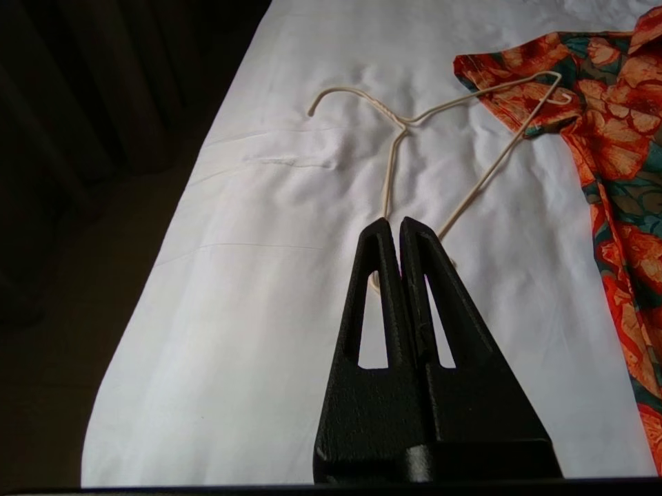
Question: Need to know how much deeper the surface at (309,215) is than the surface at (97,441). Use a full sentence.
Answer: From the camera, the surface at (309,215) is more distant than the surface at (97,441) by 4.3 inches.

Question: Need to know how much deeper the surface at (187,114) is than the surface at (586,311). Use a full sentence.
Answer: From the camera, the surface at (187,114) is more distant than the surface at (586,311) by 45.4 inches.

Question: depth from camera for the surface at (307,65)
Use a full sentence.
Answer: In camera coordinates, the surface at (307,65) has a depth of 22.2 inches.

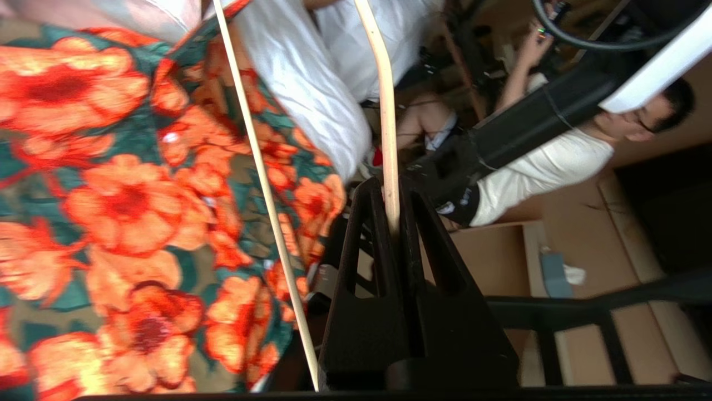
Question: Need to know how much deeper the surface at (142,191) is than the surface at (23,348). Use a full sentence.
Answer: From the camera, the surface at (142,191) is more distant than the surface at (23,348) by 3.8 inches.

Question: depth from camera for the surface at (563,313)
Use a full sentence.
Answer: In camera coordinates, the surface at (563,313) has a depth of 11.3 inches.

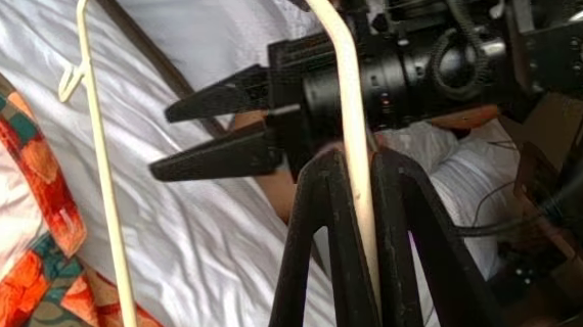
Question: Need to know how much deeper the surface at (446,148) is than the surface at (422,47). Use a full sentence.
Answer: From the camera, the surface at (446,148) is more distant than the surface at (422,47) by 47.3 inches.

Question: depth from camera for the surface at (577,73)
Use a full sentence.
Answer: In camera coordinates, the surface at (577,73) has a depth of 12.3 inches.

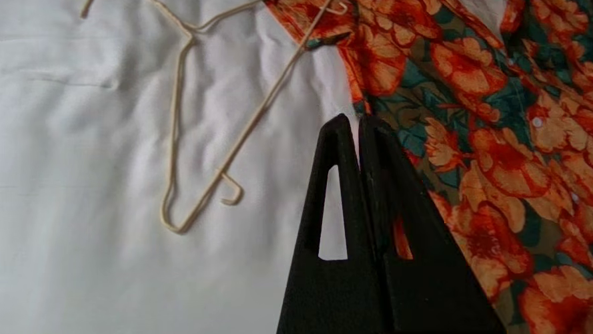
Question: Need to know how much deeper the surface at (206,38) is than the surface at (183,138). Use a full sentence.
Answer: From the camera, the surface at (206,38) is more distant than the surface at (183,138) by 2.8 inches.

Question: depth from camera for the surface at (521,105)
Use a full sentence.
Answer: In camera coordinates, the surface at (521,105) has a depth of 21.1 inches.

